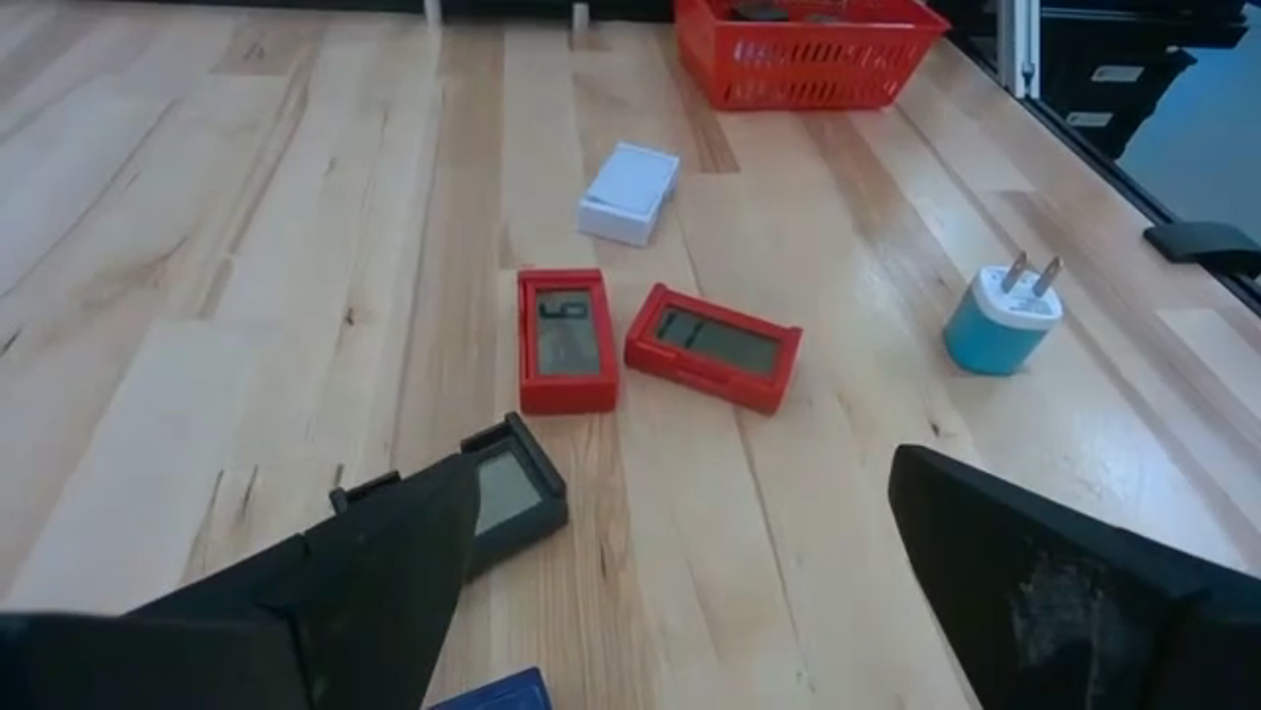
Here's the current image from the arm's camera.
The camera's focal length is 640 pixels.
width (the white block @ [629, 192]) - 3.5 cm
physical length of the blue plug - 4.6 cm
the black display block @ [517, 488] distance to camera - 19.7 cm
